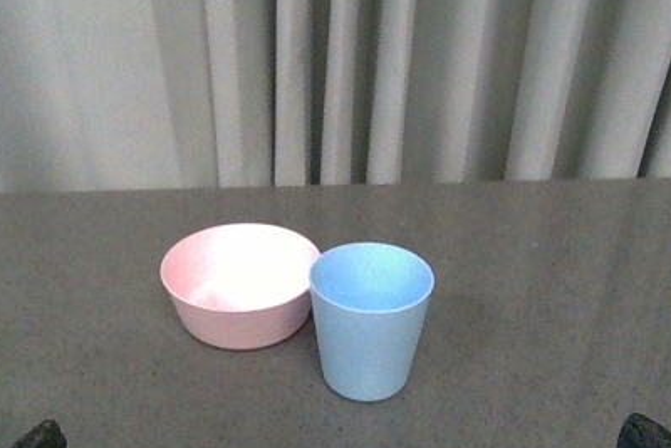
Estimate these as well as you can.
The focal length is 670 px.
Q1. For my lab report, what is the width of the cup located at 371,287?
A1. 2.6 inches

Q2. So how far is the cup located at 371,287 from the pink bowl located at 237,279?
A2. 5.3 inches

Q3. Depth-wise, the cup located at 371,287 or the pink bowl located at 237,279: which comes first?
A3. the cup

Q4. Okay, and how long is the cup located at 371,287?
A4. 4.1 inches

